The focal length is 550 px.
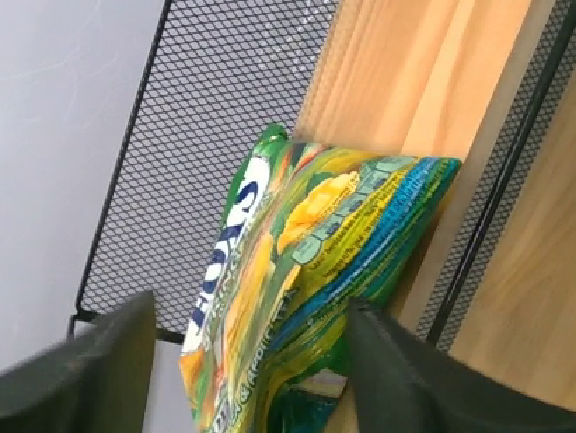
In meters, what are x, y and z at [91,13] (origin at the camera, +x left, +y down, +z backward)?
(0.220, -0.227, -0.615)

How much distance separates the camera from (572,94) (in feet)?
1.070

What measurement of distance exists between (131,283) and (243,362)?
14.1 centimetres

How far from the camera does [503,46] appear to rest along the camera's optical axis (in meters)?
0.155

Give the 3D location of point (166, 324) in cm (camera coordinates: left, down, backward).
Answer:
(6.8, 6.0, -29.9)

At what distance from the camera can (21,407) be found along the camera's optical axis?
7.0cm

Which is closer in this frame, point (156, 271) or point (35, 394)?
point (35, 394)

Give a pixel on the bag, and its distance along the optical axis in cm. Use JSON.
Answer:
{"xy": [302, 318], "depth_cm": 15.7}

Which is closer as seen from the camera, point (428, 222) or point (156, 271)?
point (428, 222)

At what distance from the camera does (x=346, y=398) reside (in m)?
0.172

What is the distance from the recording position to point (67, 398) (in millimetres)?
79

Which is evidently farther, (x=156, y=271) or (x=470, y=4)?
(x=156, y=271)

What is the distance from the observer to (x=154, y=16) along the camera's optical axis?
0.641 metres

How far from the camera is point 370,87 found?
22.4 centimetres

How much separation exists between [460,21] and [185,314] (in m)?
0.202

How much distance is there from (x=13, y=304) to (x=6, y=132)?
18.7cm

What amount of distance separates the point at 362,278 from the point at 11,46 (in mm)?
571

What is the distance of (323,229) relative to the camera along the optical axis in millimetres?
156
